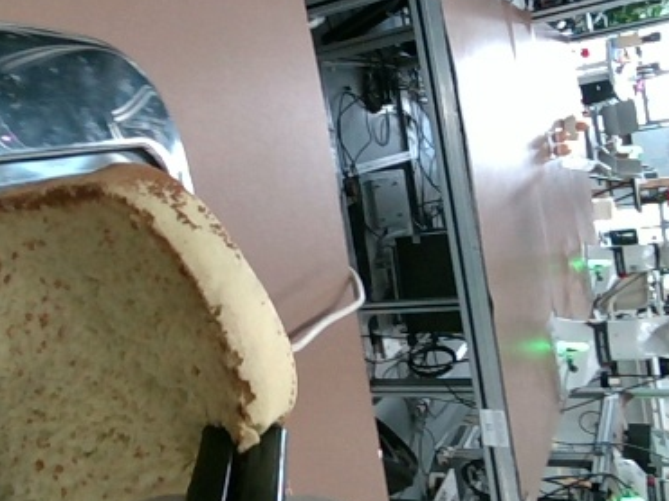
> How far from the camera would you say the spot at pixel [222, 4] is?
~62.8 centimeters
> How far from the camera would you say the spot at pixel [323, 336] is?
~75.3 centimeters
> How far from the camera would you say the spot at pixel [148, 139] is?
~24.7 centimeters
> How far from the camera would you say the spot at pixel [237, 402] is?
~14.6 centimeters
> How far from the camera would you say the spot at pixel [460, 24] is?
~147.4 centimeters
